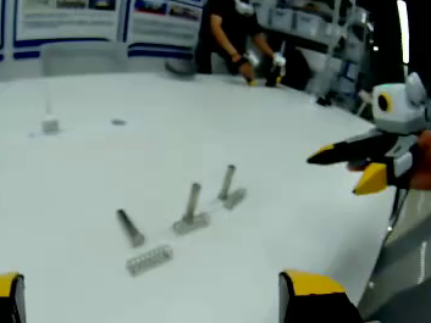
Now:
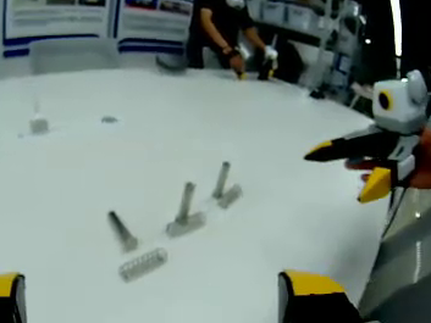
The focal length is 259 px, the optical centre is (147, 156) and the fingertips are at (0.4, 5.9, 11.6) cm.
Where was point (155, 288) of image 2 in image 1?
[159, 286]
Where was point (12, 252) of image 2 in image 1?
[19, 249]
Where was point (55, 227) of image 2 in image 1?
[63, 224]
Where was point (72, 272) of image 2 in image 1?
[79, 267]
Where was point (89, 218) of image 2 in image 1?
[97, 216]
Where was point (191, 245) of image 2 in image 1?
[196, 244]
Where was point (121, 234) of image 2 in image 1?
[129, 231]
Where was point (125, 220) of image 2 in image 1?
[132, 218]
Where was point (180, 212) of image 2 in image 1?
[186, 211]
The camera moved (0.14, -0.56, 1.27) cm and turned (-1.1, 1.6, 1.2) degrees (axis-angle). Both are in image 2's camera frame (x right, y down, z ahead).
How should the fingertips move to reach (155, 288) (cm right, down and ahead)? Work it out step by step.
Same point in image 1: (159, 286)
Lens distortion: too large to triangulate
Depth by eye ~ 23.6 cm
Right of the camera ~ 0.8 cm
Down from the camera ~ 13.2 cm
Offset = (right, down, depth) - fingertips = (0.8, 13.2, 23.6) - (0.4, 5.9, 11.6) = (0.4, 7.3, 12.0) cm
Between the fingers? no
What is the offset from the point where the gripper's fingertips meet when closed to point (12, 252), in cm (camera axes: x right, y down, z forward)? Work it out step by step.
Same point in image 1: (19, 249)
Lens distortion: too large to triangulate
Depth by eye ~ 24.6 cm
Right of the camera ~ -15.0 cm
Down from the camera ~ 10.8 cm
Offset = (right, down, depth) - fingertips = (-15.0, 10.8, 24.6) - (0.4, 5.9, 11.6) = (-15.4, 4.9, 13.0) cm
Between the fingers? no
